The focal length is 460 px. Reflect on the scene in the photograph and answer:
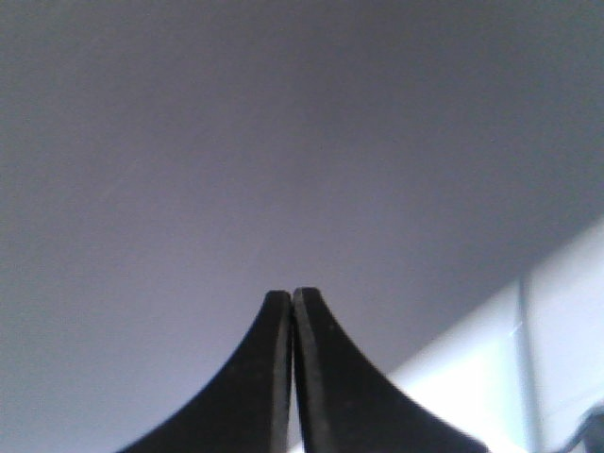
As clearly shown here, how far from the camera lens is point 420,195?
227 mm

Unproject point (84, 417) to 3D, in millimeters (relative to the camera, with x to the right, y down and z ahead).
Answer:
(-136, 138, 308)

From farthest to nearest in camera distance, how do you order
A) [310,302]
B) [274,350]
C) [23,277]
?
[23,277] → [310,302] → [274,350]

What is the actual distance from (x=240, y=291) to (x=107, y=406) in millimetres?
135

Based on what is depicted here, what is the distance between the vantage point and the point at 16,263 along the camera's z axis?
21.0cm

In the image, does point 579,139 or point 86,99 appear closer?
point 86,99

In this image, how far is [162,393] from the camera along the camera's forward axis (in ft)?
0.995

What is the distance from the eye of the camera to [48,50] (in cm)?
16.1

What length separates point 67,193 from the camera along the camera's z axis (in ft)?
0.636

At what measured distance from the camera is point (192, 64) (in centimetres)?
17.2

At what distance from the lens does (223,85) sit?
17.9 centimetres

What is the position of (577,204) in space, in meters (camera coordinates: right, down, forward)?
(0.152, -0.003, 0.244)

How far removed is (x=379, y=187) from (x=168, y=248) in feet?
0.346

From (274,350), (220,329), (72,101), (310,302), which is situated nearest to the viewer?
(274,350)

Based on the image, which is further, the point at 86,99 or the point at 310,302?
the point at 86,99

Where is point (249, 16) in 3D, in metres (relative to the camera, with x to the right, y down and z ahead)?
(-0.014, -0.070, 0.165)

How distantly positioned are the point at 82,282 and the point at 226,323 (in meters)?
0.081

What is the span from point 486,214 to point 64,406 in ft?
0.909

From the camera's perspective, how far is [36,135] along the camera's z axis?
0.580 feet

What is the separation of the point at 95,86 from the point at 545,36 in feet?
0.576

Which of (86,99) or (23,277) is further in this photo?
(23,277)

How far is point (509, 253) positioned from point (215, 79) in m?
0.187

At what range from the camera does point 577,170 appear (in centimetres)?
23.1
